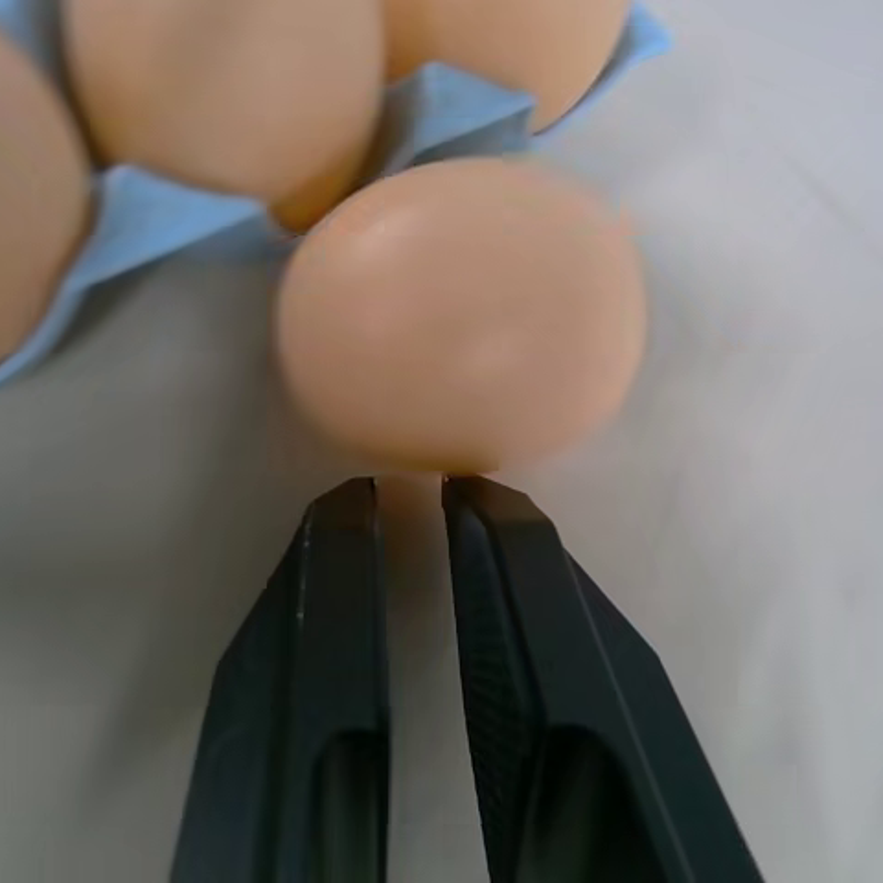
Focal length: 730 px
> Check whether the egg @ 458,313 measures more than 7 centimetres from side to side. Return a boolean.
False
